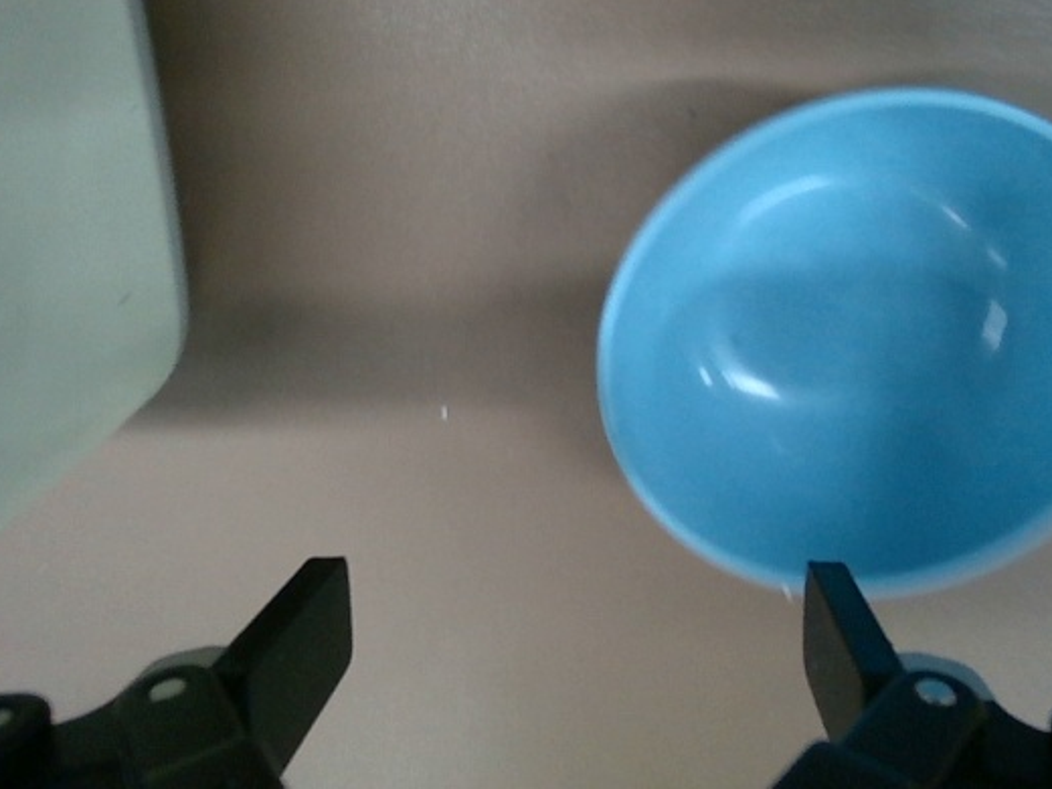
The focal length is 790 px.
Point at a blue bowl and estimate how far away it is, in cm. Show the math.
Location: (887, 324)
Edge pixels: (886, 92), (886, 593)
Size in pixels = 593 - 92 = 501 px
Actual size ≈ 13.4 cm
Depth = focal length × actual size / size in pixels = 790 × 13.4 / 501 = 21.1 cm
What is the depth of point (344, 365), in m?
0.250
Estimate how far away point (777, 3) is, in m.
0.209
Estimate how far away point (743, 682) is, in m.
0.303
